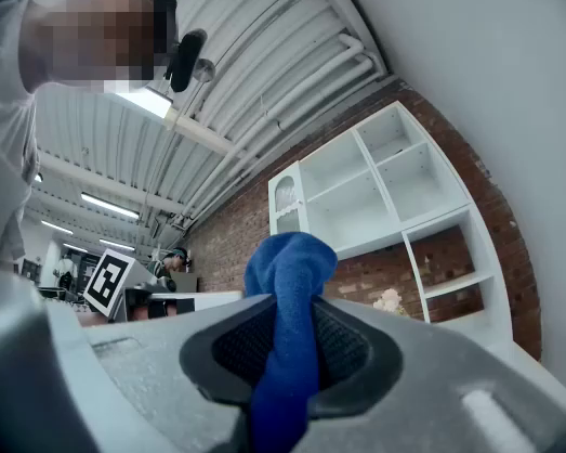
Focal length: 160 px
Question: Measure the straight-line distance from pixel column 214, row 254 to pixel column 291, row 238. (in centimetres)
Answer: Approximately 245.1 centimetres

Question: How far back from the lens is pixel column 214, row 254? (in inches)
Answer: Approximately 91.6 inches

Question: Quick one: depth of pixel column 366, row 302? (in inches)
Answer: Approximately 33.1 inches

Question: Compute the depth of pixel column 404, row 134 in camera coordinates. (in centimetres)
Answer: Approximately 77.6 centimetres

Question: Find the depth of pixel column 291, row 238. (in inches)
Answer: Approximately 5.1 inches

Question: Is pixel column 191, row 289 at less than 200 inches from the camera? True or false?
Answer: True

